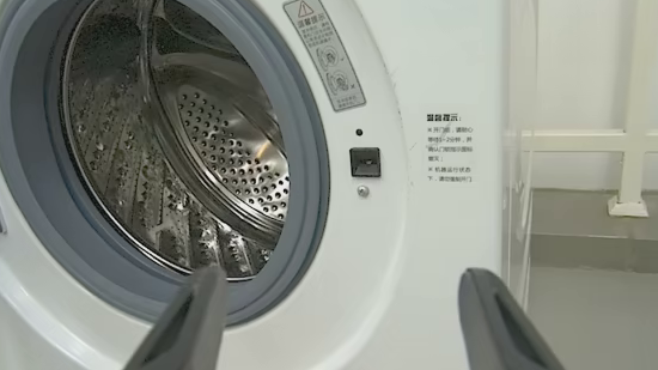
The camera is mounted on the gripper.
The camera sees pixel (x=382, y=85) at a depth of 0.427 meters.
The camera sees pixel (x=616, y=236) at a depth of 1.239 meters.
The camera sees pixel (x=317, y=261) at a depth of 0.501 meters.
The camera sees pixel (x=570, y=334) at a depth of 1.044 meters.
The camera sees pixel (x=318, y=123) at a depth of 0.463 meters.
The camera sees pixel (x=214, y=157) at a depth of 0.960 meters.
